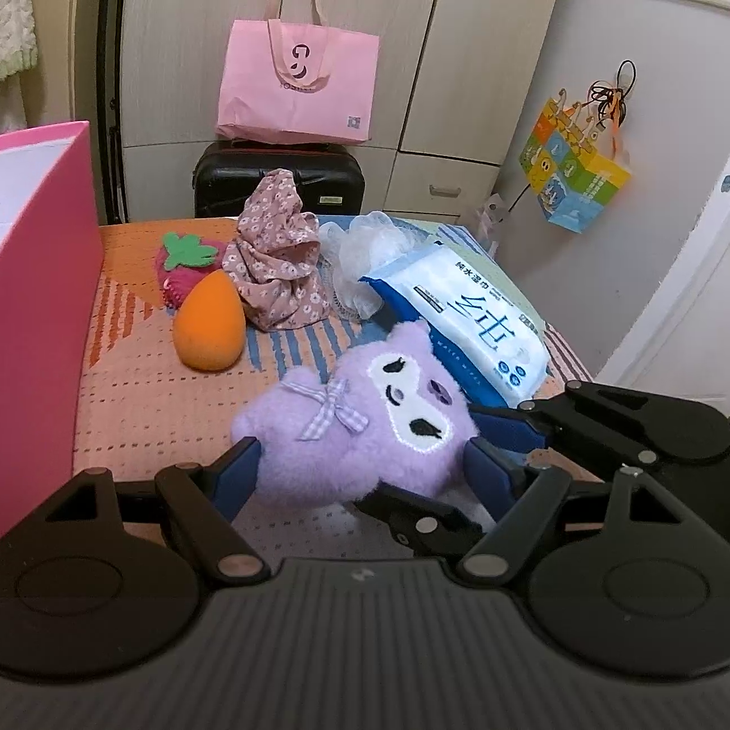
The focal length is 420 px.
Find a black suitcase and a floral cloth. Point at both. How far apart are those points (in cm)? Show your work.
Black suitcase: at (229, 170), depth ≈ 74.6 cm
Floral cloth: at (272, 254), depth ≈ 23.7 cm
Gap across the image ≈ 35.7 cm
Depth gap = 74.6 - 23.7 = 50.9 cm
Straight-line distance = √(gap across the image² + depth gap²) = √(35.7² + 50.9²) = 62.2 cm
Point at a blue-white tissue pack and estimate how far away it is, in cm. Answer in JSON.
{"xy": [484, 341], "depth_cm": 23.7}
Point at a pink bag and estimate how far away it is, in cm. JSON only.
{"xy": [294, 82], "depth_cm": 71.9}
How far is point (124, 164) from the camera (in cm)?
82.6
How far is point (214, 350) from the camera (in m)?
0.209
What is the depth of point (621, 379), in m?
0.855
